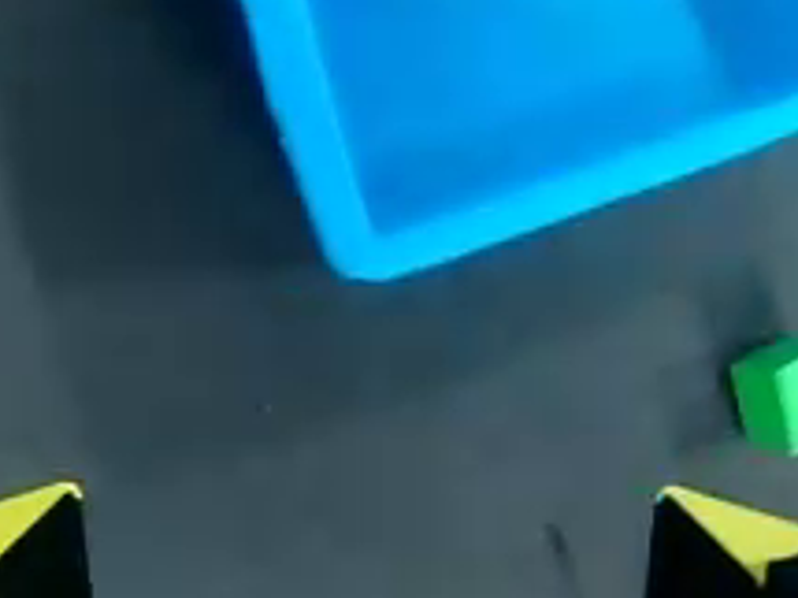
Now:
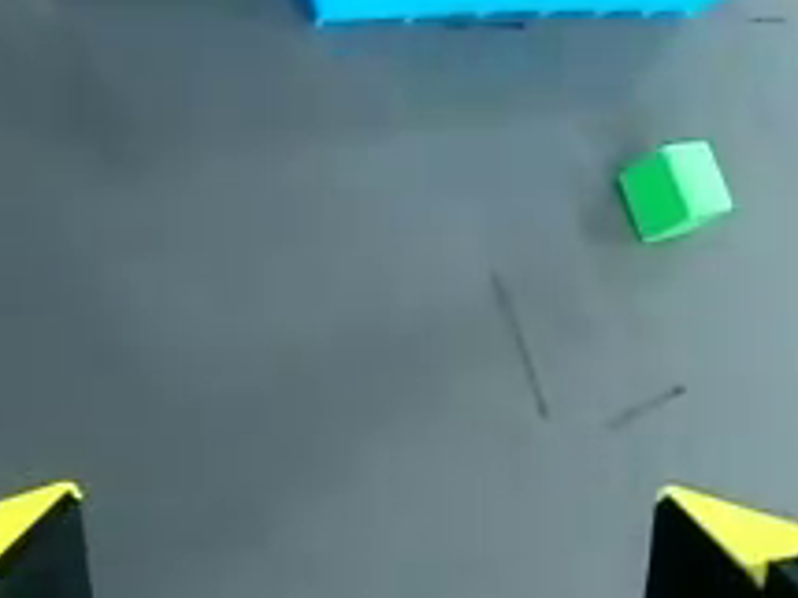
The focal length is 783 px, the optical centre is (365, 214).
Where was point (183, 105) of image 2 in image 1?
[202, 396]
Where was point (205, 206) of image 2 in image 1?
[237, 503]
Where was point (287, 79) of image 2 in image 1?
[314, 342]
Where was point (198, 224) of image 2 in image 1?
[231, 523]
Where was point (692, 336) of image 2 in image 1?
hidden
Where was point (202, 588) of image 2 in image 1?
out of view
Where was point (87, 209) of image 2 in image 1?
[124, 520]
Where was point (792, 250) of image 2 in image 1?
out of view
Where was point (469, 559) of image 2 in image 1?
out of view
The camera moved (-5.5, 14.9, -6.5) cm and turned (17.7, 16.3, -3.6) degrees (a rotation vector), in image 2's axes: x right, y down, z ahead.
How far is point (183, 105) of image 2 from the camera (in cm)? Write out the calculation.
Match in image 1: (202, 396)
Lens distortion: small
Corrected for the turn = (202, 396) rotated by (-17.7, -16.3, 3.6) degrees = (-122, 702)
Parallax in y = 702 − 105 = 597 px
Pixels from centre = 702 − 214 = 488 px
Depth = (focal length × move down − pixels from centre × move ahead) / parallax = (783 × 14.9 − 488 × (-6.5)) / 597 = (11666.7 − (-3172)) / 597 = 14838.7 / 597 = 24.9 cm
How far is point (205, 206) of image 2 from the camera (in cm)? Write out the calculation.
Match in image 1: (237, 503)
Lens distortion: too large to triangulate
Estimated depth ≈ 23.4 cm
